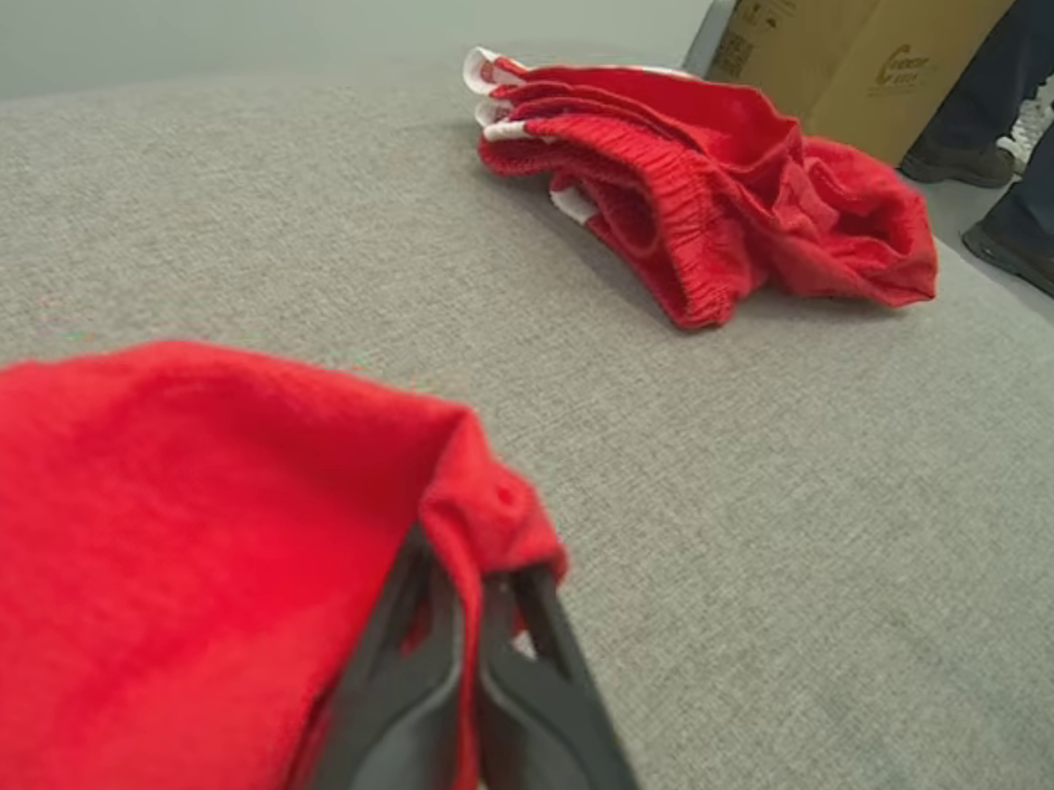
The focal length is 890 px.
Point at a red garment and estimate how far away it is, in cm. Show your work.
Location: (733, 201)
Edges: (683, 325), (711, 83)
Apparent size = √((711 - 683)² + (325 - 83)²) = 244 px
Actual size ≈ 7.8 cm
Depth = focal length · actual size / apparent size = 890 · 7.8 / 244 = 28.5 cm
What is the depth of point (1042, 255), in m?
1.15
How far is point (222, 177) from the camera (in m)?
0.28
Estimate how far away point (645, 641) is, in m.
0.22
